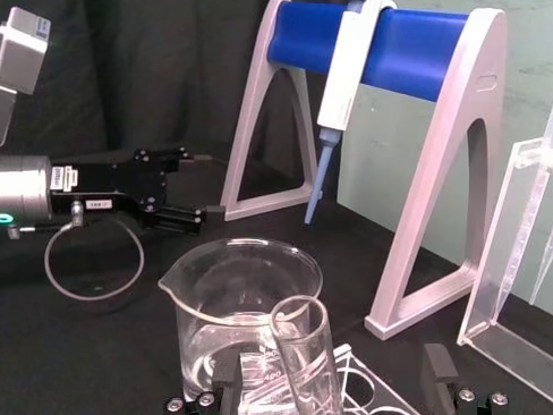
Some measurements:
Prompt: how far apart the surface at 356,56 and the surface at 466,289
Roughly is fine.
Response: Roughly 26 cm in a straight line.

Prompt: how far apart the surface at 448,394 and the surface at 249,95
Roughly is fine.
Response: Roughly 47 cm in a straight line.

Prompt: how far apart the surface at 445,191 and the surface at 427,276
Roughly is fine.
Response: Roughly 41 cm in a straight line.

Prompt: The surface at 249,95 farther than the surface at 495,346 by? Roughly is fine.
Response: About 18 cm further away.

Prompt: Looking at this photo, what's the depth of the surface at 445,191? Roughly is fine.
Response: That's 85 cm.

